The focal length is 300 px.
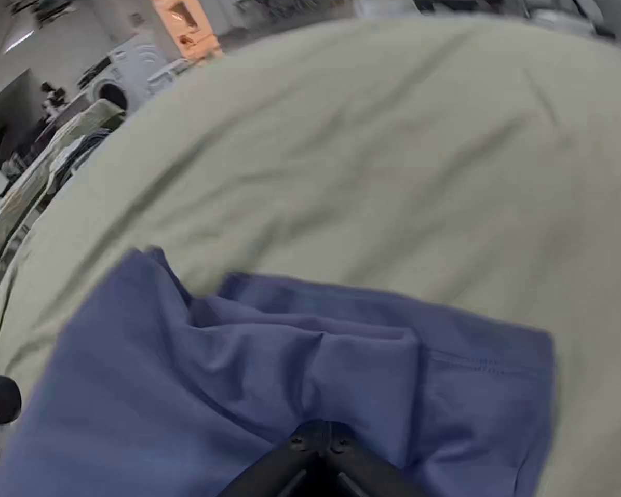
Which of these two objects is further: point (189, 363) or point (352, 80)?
point (352, 80)

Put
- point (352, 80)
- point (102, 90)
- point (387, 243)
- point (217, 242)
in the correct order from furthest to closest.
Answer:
1. point (102, 90)
2. point (352, 80)
3. point (217, 242)
4. point (387, 243)

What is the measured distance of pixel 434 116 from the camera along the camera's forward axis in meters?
0.231

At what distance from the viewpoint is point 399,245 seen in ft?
0.499

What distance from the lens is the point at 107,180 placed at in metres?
0.427

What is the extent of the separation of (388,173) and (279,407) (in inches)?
6.37

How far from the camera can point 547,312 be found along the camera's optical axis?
4.07 inches

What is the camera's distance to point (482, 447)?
100 mm

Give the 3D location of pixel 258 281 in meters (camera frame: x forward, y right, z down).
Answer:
(0.165, -0.029, 0.018)

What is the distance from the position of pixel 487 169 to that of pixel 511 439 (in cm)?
16.3

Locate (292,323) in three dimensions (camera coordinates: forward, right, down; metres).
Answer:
(0.149, -0.009, 0.038)

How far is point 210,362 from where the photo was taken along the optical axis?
170 mm

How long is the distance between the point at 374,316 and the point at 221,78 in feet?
2.212

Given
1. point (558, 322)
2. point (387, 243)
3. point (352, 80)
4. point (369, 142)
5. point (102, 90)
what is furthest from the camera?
point (102, 90)

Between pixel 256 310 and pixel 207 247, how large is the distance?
0.235ft

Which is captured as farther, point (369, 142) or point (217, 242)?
point (369, 142)

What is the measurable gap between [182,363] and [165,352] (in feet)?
0.057

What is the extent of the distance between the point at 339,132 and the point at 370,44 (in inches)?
13.66

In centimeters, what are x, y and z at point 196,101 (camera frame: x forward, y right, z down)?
(52.5, -22.5, -30.0)

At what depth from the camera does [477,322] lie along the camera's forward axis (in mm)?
121

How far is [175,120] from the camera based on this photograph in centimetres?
48.0

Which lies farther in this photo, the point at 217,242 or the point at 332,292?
the point at 217,242

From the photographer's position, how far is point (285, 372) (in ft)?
0.504
